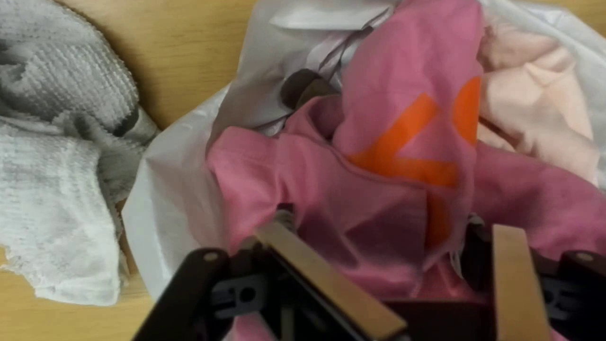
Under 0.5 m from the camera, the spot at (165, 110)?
Yes.
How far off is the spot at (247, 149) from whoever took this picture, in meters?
0.168 m.
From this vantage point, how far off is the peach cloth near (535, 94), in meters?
0.173 m.
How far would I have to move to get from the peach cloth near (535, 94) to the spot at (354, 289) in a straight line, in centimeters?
15.0 cm.
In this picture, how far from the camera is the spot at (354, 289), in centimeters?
8.7 cm.
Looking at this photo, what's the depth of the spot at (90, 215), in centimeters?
23.5 cm.
